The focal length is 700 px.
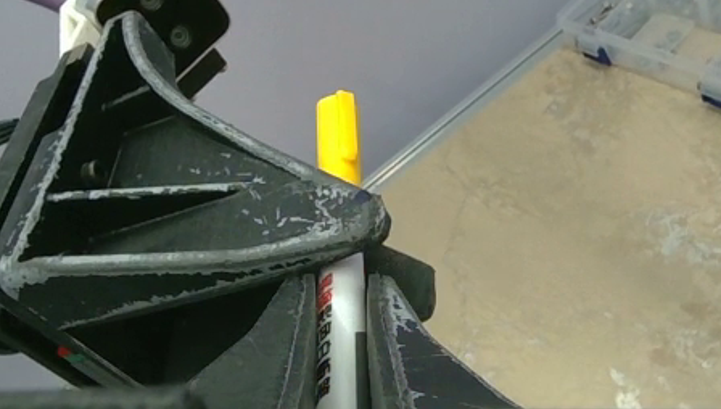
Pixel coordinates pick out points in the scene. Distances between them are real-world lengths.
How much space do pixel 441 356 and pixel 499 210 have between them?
0.475 meters

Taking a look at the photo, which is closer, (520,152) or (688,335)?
(688,335)

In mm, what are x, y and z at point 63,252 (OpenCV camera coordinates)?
(-69, 11, 162)

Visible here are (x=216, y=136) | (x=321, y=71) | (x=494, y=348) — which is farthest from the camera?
(x=321, y=71)

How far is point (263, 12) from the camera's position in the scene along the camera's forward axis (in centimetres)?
57.5

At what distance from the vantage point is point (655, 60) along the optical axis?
533 mm

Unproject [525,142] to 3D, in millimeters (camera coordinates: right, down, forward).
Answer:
(139, -53, 589)

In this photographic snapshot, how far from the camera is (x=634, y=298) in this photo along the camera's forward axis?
1.521 ft

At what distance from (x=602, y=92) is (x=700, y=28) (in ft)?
0.287

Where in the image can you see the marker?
(335, 396)

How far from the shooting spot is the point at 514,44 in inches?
27.58

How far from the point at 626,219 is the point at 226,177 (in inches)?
15.80

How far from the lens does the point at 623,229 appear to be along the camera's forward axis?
0.496 m

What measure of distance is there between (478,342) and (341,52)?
0.284 meters

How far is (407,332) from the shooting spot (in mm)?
108

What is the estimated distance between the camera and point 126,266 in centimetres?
14.7

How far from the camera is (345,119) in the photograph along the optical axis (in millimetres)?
184

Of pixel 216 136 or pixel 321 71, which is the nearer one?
pixel 216 136
